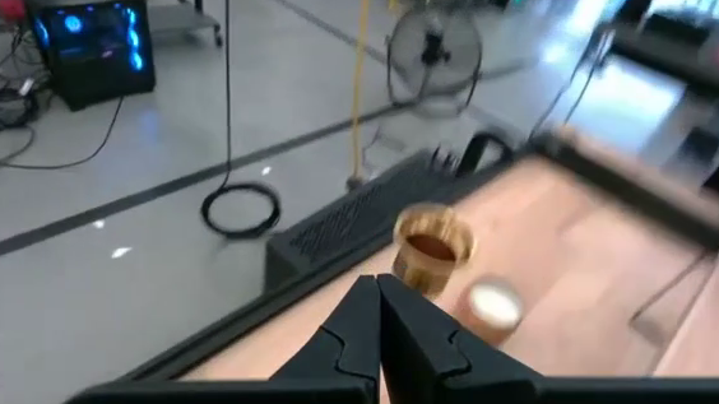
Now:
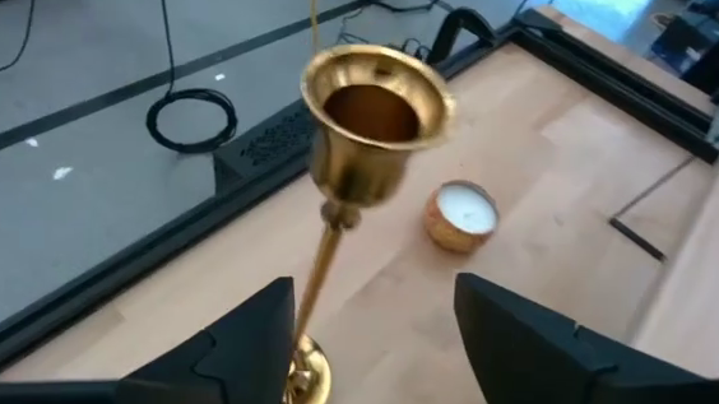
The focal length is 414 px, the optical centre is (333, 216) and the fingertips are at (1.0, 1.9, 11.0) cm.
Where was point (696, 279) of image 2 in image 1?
[680, 369]
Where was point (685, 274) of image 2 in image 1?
[671, 365]
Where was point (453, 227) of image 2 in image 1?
[481, 320]
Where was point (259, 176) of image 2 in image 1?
[315, 270]
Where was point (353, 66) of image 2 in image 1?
[420, 224]
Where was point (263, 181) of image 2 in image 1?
[317, 275]
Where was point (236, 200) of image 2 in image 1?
[293, 291]
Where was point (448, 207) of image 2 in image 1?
[478, 302]
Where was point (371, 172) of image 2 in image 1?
[427, 283]
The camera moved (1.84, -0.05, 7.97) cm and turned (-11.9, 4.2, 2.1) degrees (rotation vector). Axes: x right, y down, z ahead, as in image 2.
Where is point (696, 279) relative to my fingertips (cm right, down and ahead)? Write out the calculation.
Same point in image 1: (680, 369)
Lens distortion: small
With the camera's turn undone = (680, 369) rotated by (11.9, -4.2, -2.1) degrees = (620, 261)
Parallax in x = 620 - 696 = -76 px
Pixels from centre = 620 - 333 = 287 px
Depth = (focal length * move right - pixels from centre * move ahead) / parallax = (414 * 1.84 - 287 * 7.97) / (-76) = (761.76 - 2287.39) / (-76) = -1525.63 / (-76) = 20.1 cm
Right of the camera: about 17.9 cm
Down from the camera: about 3.1 cm
Offset = (right, down, depth) - fingertips = (17.9, 3.1, 20.1) - (1.0, 1.9, 11.0) = (16.9, 1.2, 9.1) cm
Between the fingers? no
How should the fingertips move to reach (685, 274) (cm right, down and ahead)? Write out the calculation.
Same point in image 1: (671, 365)
Lens distortion: small
With the camera's turn undone = (671, 365) rotated by (11.9, -4.2, -2.1) degrees = (613, 258)
Parallax in x = 613 - 685 = -72 px
Pixels from centre = 613 - 333 = 280 px
Depth = (focal length * move right - pixels from centre * move ahead) / parallax = (414 * 1.84 - 280 * 7.97) / (-72) = (761.76 - 2231.6) / (-72) = -1469.84 / (-72) = 20.4 cm
Right of the camera: about 17.6 cm
Down from the camera: about 2.9 cm
Offset = (right, down, depth) - fingertips = (17.6, 2.9, 20.4) - (1.0, 1.9, 11.0) = (16.6, 1.0, 9.4) cm
Between the fingers? no
